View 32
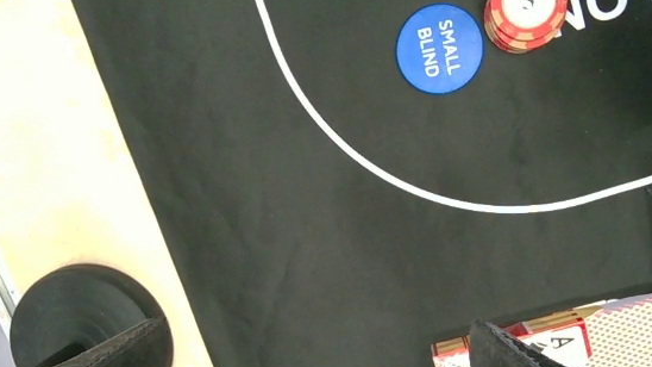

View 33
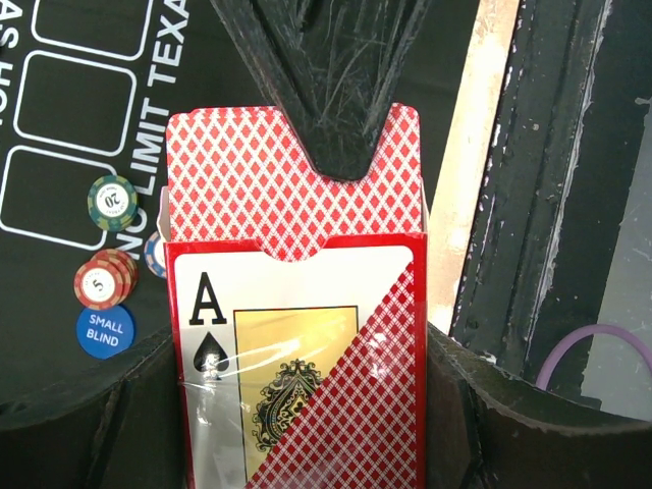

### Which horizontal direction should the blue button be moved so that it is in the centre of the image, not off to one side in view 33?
right

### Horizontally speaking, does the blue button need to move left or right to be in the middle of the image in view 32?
left

